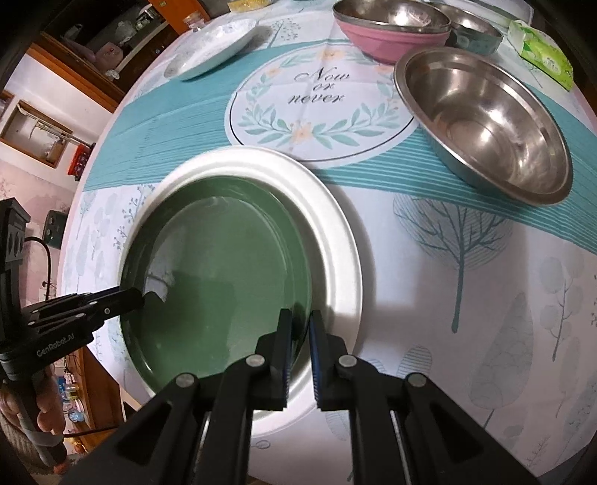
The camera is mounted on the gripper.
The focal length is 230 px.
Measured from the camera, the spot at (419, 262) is 12.9 cm away.
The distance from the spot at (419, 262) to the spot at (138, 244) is 22.5 cm.
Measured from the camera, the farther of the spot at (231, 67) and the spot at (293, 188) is the spot at (231, 67).
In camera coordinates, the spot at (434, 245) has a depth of 12.7 cm.
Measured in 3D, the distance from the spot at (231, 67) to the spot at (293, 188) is 25.1 cm.
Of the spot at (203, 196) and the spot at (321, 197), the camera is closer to the spot at (321, 197).
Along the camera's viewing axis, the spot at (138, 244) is 17.0 cm out.
